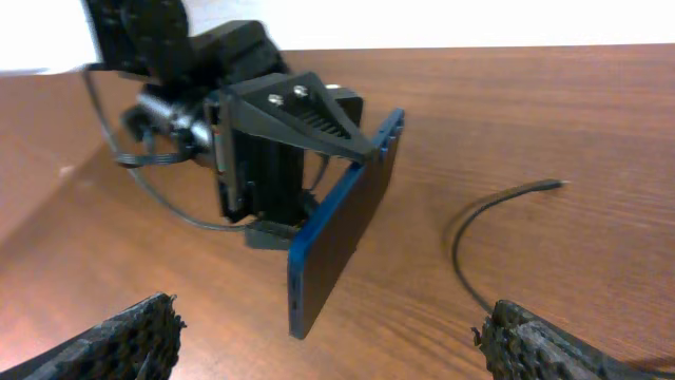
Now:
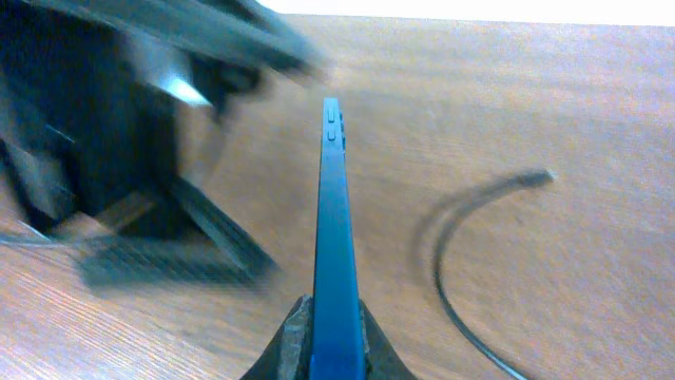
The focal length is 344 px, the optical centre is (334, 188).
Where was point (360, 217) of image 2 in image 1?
[407, 213]
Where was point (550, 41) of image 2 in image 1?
[587, 64]
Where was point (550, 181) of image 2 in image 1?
[562, 188]
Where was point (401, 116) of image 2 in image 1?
[446, 135]
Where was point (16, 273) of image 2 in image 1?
[182, 243]
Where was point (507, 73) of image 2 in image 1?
[542, 96]
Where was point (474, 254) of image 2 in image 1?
[489, 242]
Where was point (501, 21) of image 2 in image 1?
[545, 47]
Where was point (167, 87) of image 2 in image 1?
moved
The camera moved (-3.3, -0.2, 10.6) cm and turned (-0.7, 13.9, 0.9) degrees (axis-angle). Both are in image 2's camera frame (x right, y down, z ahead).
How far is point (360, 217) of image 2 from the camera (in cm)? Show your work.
In image 1: (407, 213)
Lens distortion: small
With the camera's turn undone = (407, 213) rotated by (0.7, -13.9, -0.9) degrees = (323, 208)
Parallax in x = 323 − 360 = -37 px
Pixels from centre = 323 − 334 = -11 px
Depth = (focal length × move right − pixels from centre × move ahead) / parallax = (344 × (-3.3) − (-11) × 10.6) / (-37) = (-1135.2 − (-116.6)) / (-37) = -1018.6 / (-37) = 27.5 cm
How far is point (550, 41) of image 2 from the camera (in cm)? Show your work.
In image 1: (587, 64)
Lens distortion: small
With the camera's turn undone = (587, 64) rotated by (0.7, -13.9, -0.9) degrees = (475, 73)
Parallax in x = 475 − 550 = -75 px
Pixels from centre = 475 − 334 = 141 px
Depth = (focal length × move right − pixels from centre × move ahead) / parallax = (344 × (-3.3) − 141 × 10.6) / (-75) = (-1135.2 − 1494.6) / (-75) = -2629.8 / (-75) = 35.1 cm
